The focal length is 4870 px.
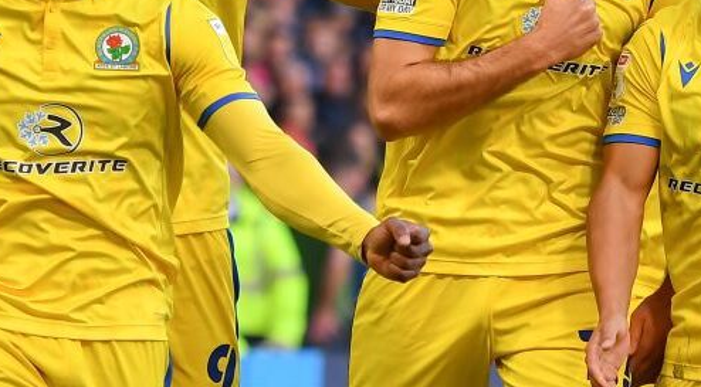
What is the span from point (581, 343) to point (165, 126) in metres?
1.52

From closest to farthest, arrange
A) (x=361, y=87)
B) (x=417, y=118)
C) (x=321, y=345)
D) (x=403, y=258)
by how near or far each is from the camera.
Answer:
(x=403, y=258) → (x=417, y=118) → (x=321, y=345) → (x=361, y=87)

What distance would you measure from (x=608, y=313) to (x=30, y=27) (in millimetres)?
1706

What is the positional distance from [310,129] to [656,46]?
14249 mm

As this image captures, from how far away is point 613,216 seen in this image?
1248 cm

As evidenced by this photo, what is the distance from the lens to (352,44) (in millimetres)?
34425

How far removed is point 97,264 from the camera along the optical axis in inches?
456

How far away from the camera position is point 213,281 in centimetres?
1365

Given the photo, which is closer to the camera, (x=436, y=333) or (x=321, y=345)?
(x=436, y=333)

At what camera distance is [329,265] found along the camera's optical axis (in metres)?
26.1

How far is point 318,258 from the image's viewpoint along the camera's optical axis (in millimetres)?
26168

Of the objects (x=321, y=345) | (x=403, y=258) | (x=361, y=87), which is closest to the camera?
(x=403, y=258)

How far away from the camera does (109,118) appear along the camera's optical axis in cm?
1152

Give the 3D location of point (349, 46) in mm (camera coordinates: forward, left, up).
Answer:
(33675, 5, 1020)

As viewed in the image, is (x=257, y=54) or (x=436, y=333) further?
(x=257, y=54)

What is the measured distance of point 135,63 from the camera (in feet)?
38.0

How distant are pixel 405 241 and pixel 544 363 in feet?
7.44

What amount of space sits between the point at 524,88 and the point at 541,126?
0.37 ft

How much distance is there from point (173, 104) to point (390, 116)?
950mm

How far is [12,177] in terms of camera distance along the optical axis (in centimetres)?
1146

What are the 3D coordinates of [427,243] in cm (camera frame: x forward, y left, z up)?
(1052, -17, -11)

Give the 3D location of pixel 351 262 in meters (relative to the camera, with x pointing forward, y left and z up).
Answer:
(26.70, 0.00, -0.38)
